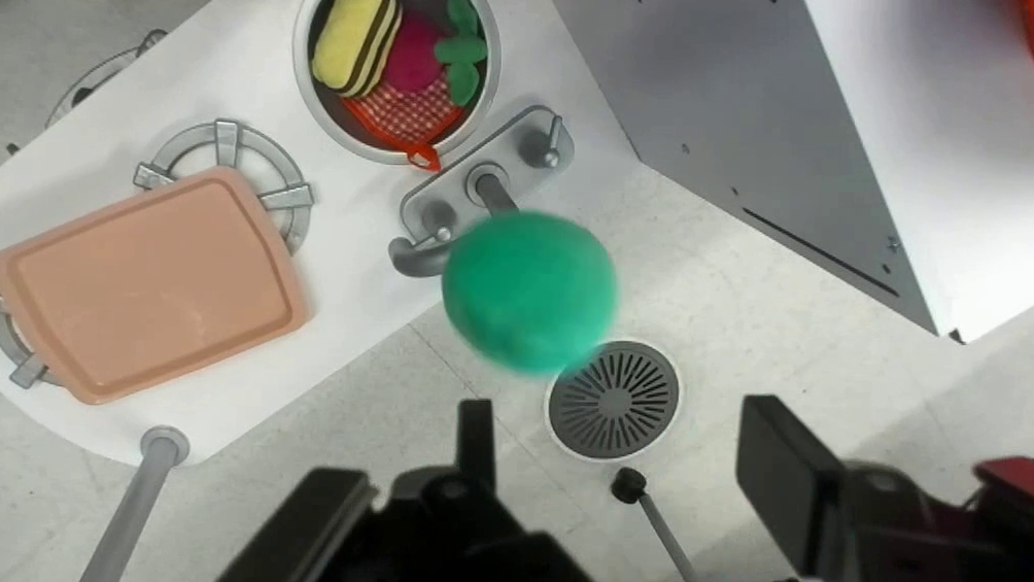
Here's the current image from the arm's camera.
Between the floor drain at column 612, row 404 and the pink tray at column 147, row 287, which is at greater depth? The floor drain
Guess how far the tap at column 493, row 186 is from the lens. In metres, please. 0.60 m
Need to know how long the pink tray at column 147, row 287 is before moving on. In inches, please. 9 in
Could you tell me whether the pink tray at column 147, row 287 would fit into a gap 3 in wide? Nope
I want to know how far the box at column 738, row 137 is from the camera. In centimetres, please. 39 cm
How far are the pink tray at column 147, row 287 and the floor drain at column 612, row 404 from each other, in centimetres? 79 cm
